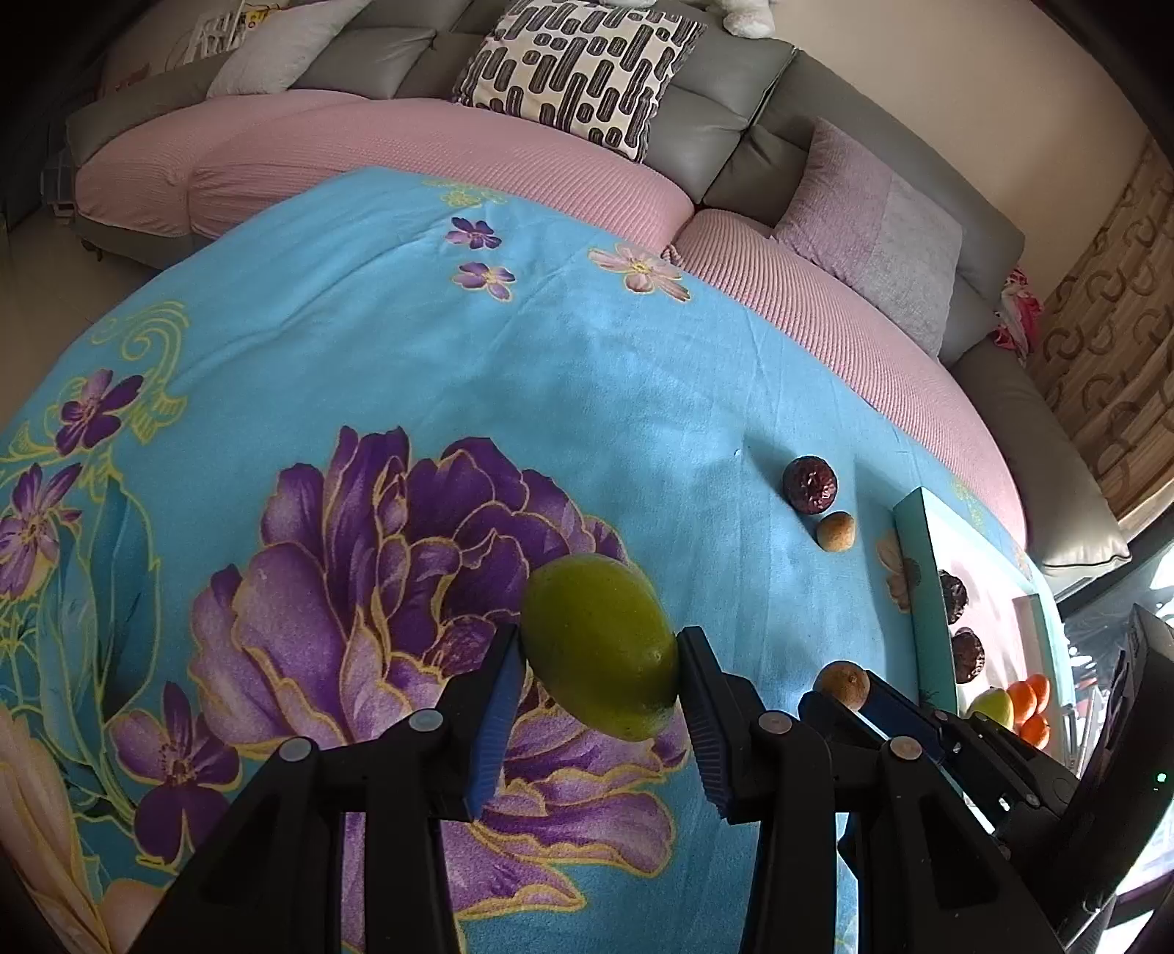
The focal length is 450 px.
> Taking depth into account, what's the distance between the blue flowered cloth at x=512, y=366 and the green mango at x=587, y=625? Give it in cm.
15.1 cm
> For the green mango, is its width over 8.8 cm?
no
